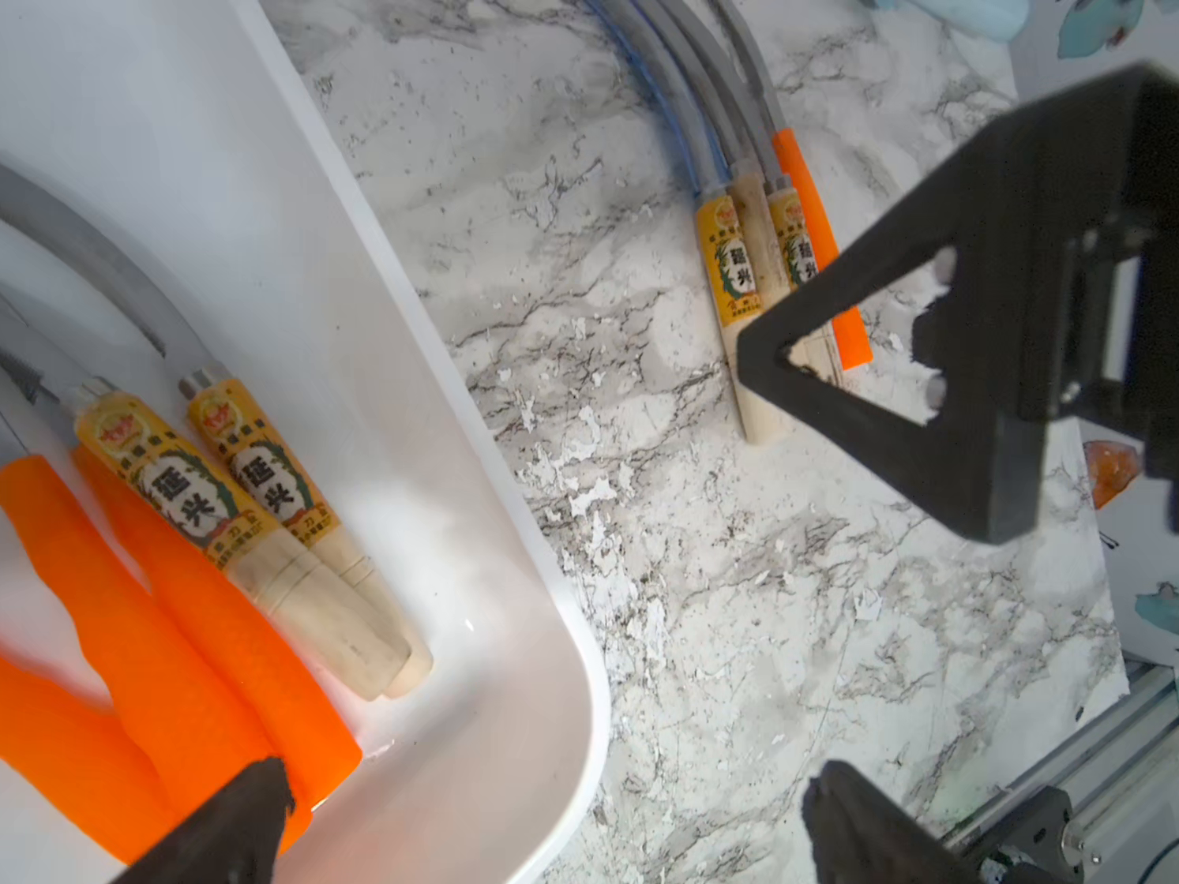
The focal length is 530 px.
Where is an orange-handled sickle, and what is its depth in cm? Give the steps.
Position in the image: (223, 623)
Endpoints: (131, 489), (337, 786)
Span in pixels = √((337 - 131)² + (786 - 489)²) = 361 px
Real span ≈ 12.3 cm
Distance from the camera = focal length × real span / span in pixels = 530 × 12.3 / 361 = 18.1 cm
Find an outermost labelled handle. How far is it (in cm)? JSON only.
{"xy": [65, 744], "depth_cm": 16.3}
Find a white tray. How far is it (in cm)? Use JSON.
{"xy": [144, 103], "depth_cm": 20.4}
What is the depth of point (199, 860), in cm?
7.1
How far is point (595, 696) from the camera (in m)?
0.18
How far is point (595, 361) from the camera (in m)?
0.28
